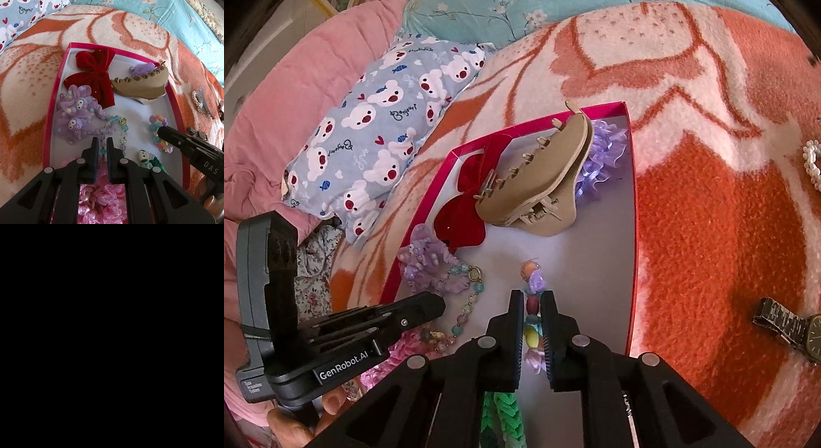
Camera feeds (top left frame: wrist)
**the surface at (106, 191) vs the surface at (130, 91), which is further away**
the surface at (130, 91)

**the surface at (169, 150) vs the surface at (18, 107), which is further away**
the surface at (169, 150)

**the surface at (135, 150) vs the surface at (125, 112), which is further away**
the surface at (125, 112)

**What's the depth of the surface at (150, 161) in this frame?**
5.1 in

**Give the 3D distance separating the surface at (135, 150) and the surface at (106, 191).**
2.8 in

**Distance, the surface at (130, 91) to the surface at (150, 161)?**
4.3 in

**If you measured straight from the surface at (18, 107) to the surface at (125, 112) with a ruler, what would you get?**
6.5 in

